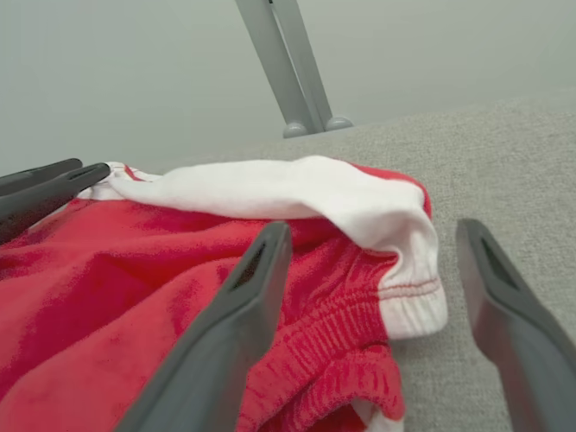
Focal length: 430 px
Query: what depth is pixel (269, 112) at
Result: ~64 cm
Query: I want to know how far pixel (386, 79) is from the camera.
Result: ~55 cm
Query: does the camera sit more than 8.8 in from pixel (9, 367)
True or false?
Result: false
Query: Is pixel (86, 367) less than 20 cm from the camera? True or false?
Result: true
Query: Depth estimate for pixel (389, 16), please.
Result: ~50 cm
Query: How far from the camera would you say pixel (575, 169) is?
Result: ~18 cm
